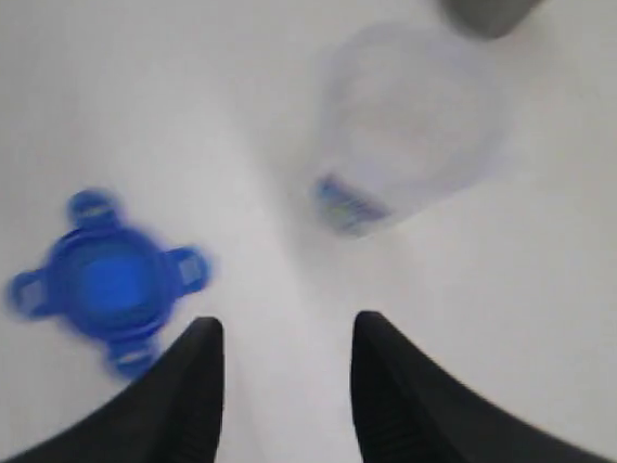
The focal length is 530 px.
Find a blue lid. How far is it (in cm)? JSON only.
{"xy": [107, 278], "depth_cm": 34.6}
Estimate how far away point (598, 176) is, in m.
0.430
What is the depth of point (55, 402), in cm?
33.9
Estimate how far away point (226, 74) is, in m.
0.413
